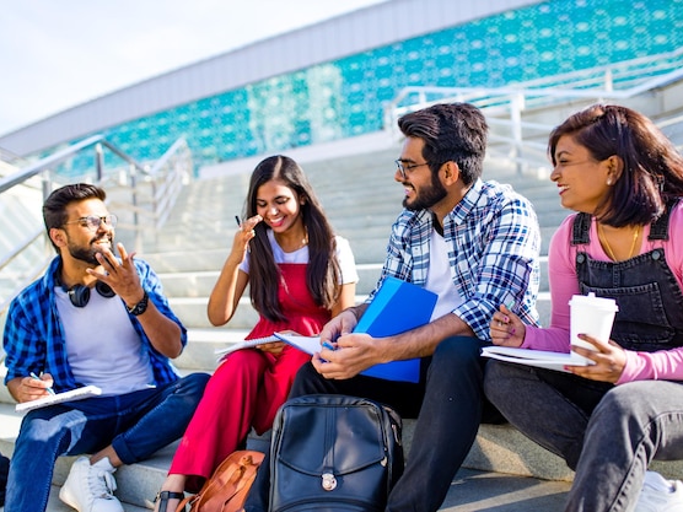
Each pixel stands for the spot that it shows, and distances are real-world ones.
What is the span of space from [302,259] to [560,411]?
129 cm

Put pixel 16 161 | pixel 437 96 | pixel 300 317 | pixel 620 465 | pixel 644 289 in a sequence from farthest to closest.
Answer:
pixel 437 96 → pixel 16 161 → pixel 300 317 → pixel 644 289 → pixel 620 465

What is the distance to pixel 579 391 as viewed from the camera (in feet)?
4.86

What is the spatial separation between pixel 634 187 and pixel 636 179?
0.02m

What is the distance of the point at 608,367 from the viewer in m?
1.25

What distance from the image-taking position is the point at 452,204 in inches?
76.8

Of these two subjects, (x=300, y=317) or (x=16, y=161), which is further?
(x=16, y=161)

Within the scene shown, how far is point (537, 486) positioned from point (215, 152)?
1453cm

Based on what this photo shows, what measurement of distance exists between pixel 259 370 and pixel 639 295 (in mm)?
1277

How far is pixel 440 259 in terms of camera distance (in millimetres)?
2022

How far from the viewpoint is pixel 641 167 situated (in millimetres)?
1460

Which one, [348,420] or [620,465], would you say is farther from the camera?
[348,420]

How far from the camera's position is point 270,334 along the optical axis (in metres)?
2.27

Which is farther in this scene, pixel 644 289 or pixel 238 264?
pixel 238 264

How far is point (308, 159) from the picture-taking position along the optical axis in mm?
13707

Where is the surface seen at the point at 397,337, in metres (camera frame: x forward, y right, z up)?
(1.62, 0.16, -0.24)

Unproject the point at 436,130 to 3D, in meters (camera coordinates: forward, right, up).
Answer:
(1.88, 0.33, 0.43)

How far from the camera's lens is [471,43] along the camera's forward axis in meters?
13.1

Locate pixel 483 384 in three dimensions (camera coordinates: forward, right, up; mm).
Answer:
(1513, 391, -355)

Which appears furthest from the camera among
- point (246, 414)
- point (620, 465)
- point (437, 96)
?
point (437, 96)

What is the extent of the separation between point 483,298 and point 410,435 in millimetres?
610

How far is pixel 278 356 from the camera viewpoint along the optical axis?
84.3 inches

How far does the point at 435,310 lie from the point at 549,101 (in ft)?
25.3
